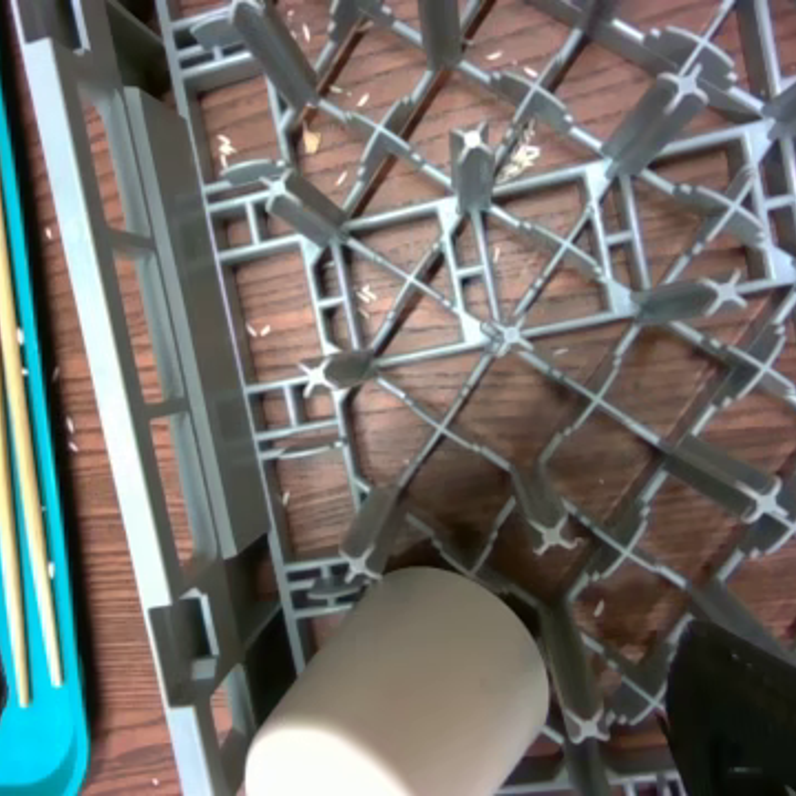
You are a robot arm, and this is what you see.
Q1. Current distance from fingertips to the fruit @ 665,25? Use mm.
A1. not in this picture

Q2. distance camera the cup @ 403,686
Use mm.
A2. 197

